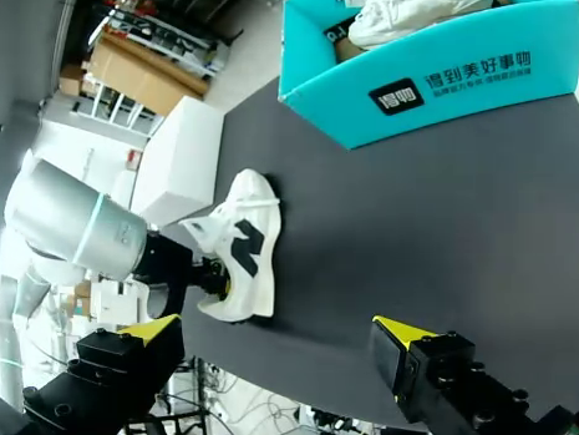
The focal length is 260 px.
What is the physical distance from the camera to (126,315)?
311.9 cm

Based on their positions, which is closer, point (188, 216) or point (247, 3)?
point (188, 216)

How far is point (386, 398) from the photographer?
270 millimetres

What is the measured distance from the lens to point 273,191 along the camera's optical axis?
1.695ft

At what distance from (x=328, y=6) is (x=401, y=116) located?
292mm

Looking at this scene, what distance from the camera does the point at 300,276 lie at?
1.383ft

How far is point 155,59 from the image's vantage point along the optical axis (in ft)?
8.47

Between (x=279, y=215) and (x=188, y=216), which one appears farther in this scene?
(x=188, y=216)

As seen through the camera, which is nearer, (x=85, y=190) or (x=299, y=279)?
(x=85, y=190)

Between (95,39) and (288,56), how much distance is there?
491.7 cm

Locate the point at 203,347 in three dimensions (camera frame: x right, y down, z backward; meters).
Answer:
(-0.212, 0.322, -0.576)

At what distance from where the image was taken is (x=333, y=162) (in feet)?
1.41

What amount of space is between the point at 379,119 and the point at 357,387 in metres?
0.37

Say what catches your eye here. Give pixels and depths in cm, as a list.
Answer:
- teal shoebox [438, 71]: 22.0 cm

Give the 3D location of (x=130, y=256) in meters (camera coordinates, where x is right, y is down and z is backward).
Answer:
(-0.194, 0.046, -0.277)

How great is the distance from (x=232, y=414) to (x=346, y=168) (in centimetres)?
190.2

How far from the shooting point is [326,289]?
38.2cm

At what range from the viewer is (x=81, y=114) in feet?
11.47
